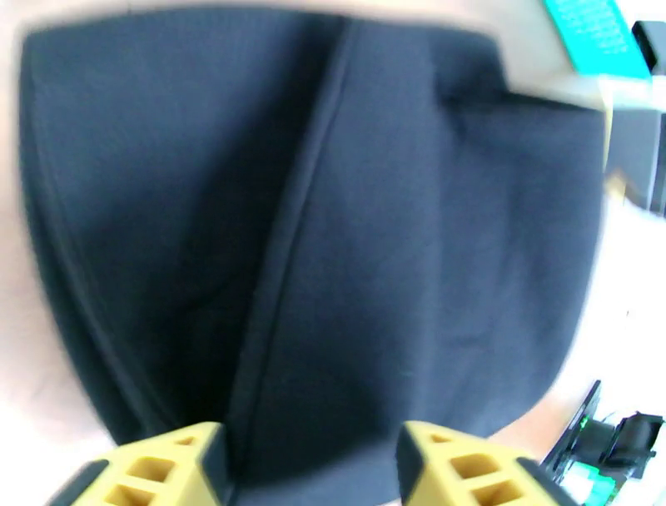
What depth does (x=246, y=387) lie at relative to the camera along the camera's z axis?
9.0cm

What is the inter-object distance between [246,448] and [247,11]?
15.1 cm

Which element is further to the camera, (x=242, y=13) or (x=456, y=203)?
(x=456, y=203)

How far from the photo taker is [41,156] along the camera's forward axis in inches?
3.01

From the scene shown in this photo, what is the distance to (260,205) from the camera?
112 millimetres

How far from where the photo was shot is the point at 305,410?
9.2cm

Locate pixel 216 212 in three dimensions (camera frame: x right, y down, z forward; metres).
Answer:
(-0.032, -0.016, 0.105)

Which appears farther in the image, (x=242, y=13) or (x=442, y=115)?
(x=442, y=115)

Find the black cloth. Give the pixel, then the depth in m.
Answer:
[333,234], 0.096 m

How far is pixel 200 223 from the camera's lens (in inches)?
4.04

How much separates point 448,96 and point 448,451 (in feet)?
0.446

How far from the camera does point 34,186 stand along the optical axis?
0.077 meters

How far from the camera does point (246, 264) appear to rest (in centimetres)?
11.0

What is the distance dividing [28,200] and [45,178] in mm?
11

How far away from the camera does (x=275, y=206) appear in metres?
0.114

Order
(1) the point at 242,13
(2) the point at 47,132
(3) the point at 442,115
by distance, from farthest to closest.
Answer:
(3) the point at 442,115 → (1) the point at 242,13 → (2) the point at 47,132

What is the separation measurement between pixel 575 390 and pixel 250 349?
1.280 ft

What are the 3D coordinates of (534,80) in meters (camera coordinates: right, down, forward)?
(0.172, -0.146, 0.207)
